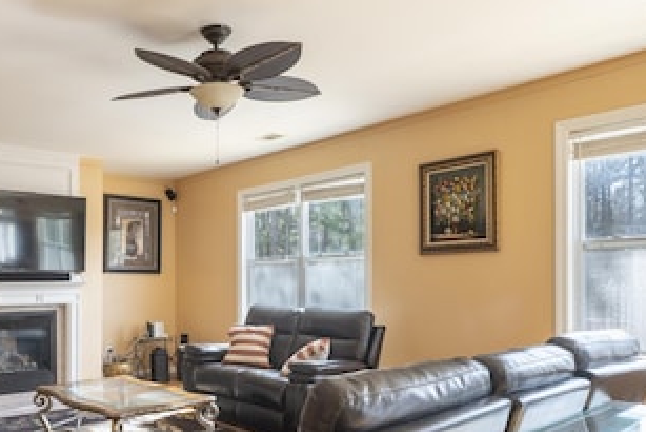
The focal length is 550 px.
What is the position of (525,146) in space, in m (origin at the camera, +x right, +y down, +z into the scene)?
(1.39, -0.46, 4.64)

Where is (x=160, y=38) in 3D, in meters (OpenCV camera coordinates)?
(-0.96, -1.02, 3.27)

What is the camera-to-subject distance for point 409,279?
5129 mm

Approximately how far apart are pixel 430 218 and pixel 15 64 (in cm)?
342

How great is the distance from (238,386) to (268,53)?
8.90ft

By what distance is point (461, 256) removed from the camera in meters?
4.85

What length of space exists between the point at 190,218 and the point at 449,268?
355 cm

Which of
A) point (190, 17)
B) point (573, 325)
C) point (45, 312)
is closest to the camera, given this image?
point (190, 17)

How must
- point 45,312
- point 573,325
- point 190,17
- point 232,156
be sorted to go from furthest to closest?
point 232,156, point 45,312, point 573,325, point 190,17

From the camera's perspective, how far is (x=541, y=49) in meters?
4.05

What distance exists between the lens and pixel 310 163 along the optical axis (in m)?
5.97

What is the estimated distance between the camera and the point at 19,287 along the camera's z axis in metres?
5.11

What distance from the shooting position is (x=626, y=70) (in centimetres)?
431

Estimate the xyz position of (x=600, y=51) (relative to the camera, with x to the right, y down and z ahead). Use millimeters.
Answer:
(1638, -970, 4187)

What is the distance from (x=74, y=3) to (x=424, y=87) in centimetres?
263

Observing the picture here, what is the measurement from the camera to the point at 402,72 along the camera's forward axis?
4.21 m

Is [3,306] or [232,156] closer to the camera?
[3,306]

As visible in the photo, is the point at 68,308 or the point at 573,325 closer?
the point at 573,325

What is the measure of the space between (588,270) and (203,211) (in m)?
4.24

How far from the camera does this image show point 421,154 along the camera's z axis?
516 cm

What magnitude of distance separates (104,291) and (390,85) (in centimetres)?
422

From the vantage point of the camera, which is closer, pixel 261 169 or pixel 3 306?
pixel 3 306

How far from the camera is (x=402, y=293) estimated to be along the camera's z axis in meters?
5.15
